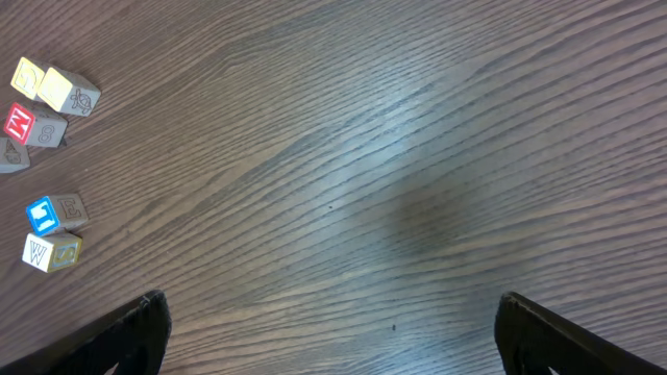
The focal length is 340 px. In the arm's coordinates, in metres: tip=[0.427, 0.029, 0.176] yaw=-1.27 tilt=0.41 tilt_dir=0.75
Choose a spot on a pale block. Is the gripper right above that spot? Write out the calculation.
Pale block: at (35, 125)
Going straight down, the gripper lands at: (374, 216)
Gap right in the picture ≈ -0.309 m
Gap up in the picture ≈ 0.078 m
Picture right, in the arm's axes = (cos(yaw), sin(yaw)) = (cos(-1.27), sin(-1.27)) = (0.296, -0.955)
Picture up, in the arm's axes = (-sin(yaw), cos(yaw)) = (0.955, 0.296)
Move = gap right × picture right + gap up × picture up = -0.309 × (0.296, -0.955) + 0.078 × (0.955, 0.296) = (-0.017, 0.318) m
New position = tip + move = (0.427, 0.029) + (-0.017, 0.318) = (0.410, 0.347) m
Distance to move = √((-0.017)² + 0.318²) = 0.318 m
Lined up (within 0.02 m)? 0.318 ≥ 0.02, so no
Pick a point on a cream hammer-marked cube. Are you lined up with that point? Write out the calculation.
Cream hammer-marked cube: at (31, 69)
Going straight down, the gripper lands at: (374, 216)
Gap right in the picture ≈ -0.305 m
Gap up in the picture ≈ 0.127 m
Picture right, in the arm's axes = (cos(yaw), sin(yaw)) = (cos(-1.27), sin(-1.27)) = (0.296, -0.955)
Picture up, in the arm's axes = (-sin(yaw), cos(yaw)) = (0.955, 0.296)
Move = gap right × picture right + gap up × picture up = -0.305 × (0.296, -0.955) + 0.127 × (0.955, 0.296) = (0.031, 0.329) m
New position = tip + move = (0.427, 0.029) + (0.031, 0.329) = (0.458, 0.358) m
Distance to move = √(0.031² + 0.329²) = 0.330 m
Lined up (within 0.02 m)? 0.330 ≥ 0.02, so no
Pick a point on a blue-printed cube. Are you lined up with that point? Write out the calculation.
Blue-printed cube: at (56, 214)
Going straight down, the gripper lands at: (374, 216)
Gap right in the picture ≈ -0.287 m
Gap up in the picture ≈ -0.003 m
Picture right, in the arm's axes = (cos(yaw), sin(yaw)) = (cos(-1.27), sin(-1.27)) = (0.296, -0.955)
Picture up, in the arm's axes = (-sin(yaw), cos(yaw)) = (0.955, 0.296)
Move = gap right × picture right + gap up × picture up = -0.287 × (0.296, -0.955) + (-0.003) × (0.955, 0.296) = (-0.088, 0.273) m
New position = tip + move = (0.427, 0.029) + (-0.088, 0.273) = (0.339, 0.302) m
Distance to move = √((-0.088)² + 0.273²) = 0.287 m
Lined up (within 0.02 m)? 0.287 ≥ 0.02, so no
